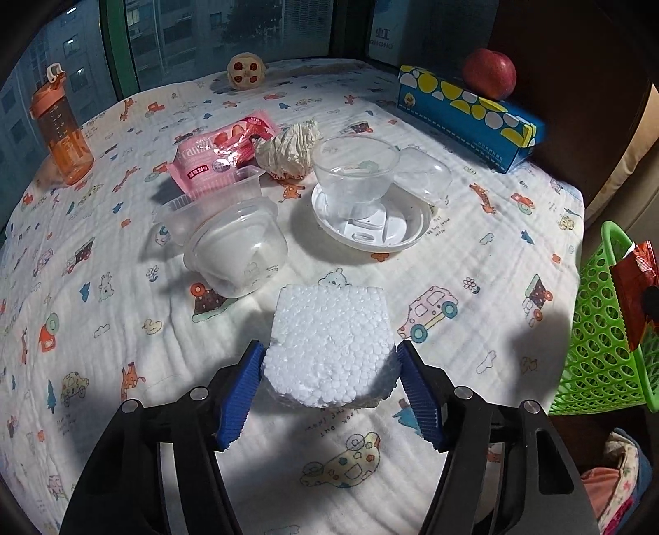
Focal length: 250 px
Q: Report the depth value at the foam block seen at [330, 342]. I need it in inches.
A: 4.5 in
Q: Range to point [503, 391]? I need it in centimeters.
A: 12.8 cm
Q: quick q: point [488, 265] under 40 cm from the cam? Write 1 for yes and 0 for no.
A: 1
